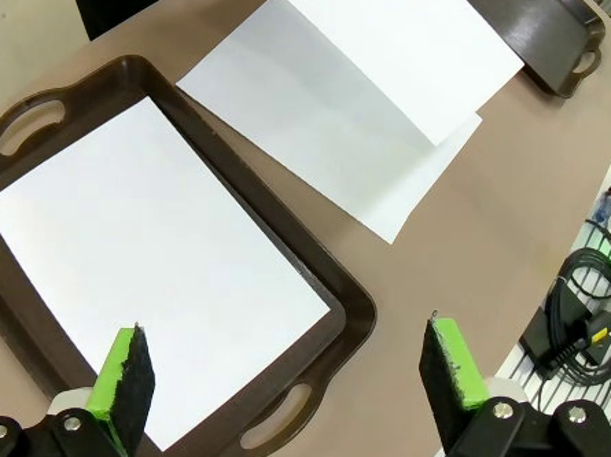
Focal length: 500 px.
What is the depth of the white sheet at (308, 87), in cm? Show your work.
Actual span ≈ 30.0 cm
Edges: (233, 32), (434, 180)
Span in the image = √((434 - 233)² + (180 - 32)²) = 250 px
Distance = focal length · actual span / span in the image = 500 · 30.0 / 250 = 60.0 cm
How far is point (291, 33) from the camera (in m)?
0.60
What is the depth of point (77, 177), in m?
0.47
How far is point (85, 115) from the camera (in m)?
0.50
